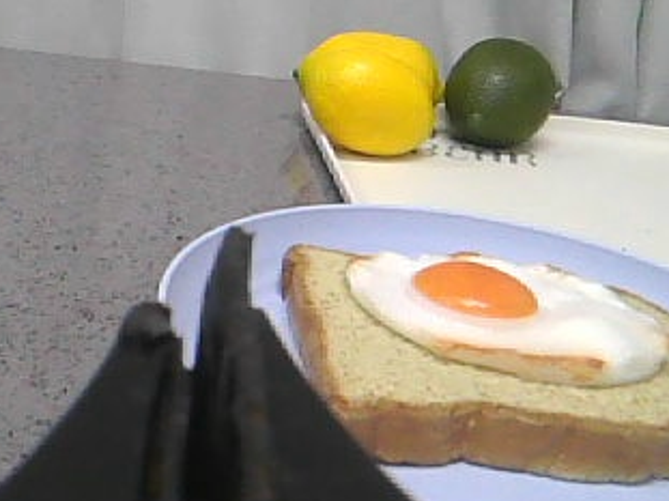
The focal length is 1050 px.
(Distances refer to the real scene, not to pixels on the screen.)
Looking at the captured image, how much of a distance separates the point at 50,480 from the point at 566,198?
1.788ft

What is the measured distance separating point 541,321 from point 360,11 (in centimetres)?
48.5

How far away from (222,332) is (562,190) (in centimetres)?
52.6

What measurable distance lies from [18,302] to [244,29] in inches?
17.47

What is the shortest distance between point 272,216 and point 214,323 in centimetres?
29.5

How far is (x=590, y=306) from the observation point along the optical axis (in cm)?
37.0

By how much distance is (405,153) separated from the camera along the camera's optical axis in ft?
2.039

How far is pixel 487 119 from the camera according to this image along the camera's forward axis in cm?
65.2

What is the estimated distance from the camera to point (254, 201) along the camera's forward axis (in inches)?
20.76

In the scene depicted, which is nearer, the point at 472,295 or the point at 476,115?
the point at 472,295

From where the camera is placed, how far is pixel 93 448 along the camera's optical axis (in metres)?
0.086

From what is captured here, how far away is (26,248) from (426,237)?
0.544 ft

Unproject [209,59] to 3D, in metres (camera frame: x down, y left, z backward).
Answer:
(-0.145, 0.094, -0.788)

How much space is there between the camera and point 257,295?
0.394 metres

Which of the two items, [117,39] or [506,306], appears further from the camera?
[117,39]

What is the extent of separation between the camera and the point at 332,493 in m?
0.082

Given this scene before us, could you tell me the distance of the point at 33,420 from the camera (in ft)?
1.028

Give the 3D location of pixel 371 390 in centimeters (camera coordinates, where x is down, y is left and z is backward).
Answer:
(4.0, -1.0, -31.3)

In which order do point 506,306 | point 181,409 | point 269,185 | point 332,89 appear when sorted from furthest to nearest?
point 332,89, point 269,185, point 506,306, point 181,409

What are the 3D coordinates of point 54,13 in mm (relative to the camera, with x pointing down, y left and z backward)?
(-175, 207, -755)

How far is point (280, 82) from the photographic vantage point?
79.1cm

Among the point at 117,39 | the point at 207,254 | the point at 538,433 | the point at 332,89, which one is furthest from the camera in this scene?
the point at 117,39

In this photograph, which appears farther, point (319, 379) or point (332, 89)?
point (332, 89)
